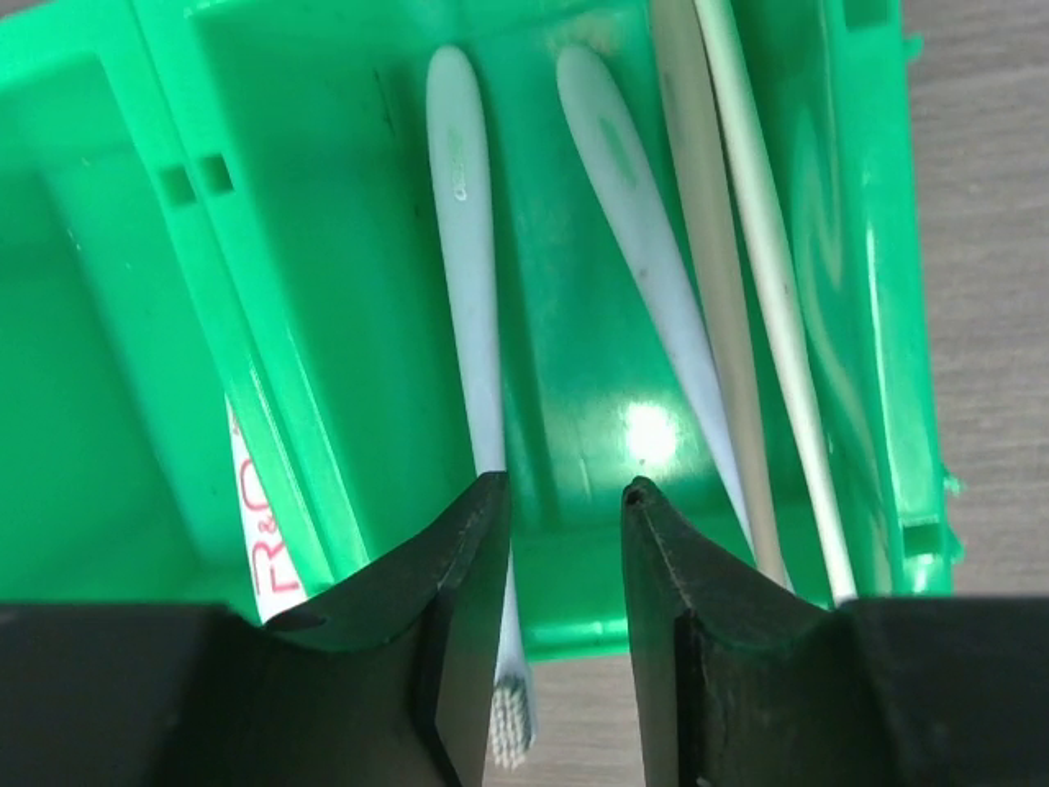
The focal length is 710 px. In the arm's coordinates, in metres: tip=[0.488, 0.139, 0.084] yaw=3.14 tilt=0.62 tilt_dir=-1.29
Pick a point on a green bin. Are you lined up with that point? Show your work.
Green bin: pixel (208, 151)
Spot straight below the gripper: (606, 402)
Gap right in the image ≈ -0.061 m
Gap up in the image ≈ 0.067 m
Image right, in the arm's axes = (cos(yaw), sin(yaw)) = (cos(3.14), sin(3.14)) = (-1.000, 0.002)
Image up, in the arm's axes = (-sin(yaw), cos(yaw)) = (-0.002, -1.000)
Move = gap right * image right + gap up * image up = -0.061 * (-1.000, 0.002) + 0.067 * (-0.002, -1.000) = (0.061, -0.067) m
New position = tip + move = (0.488, 0.139) + (0.061, -0.067) = (0.549, 0.072) m
Distance to move = sqrt(0.061^2 + (-0.067)^2) = 0.091 m
Lined up (within 0.02 m)? 0.091 >= 0.02, so no
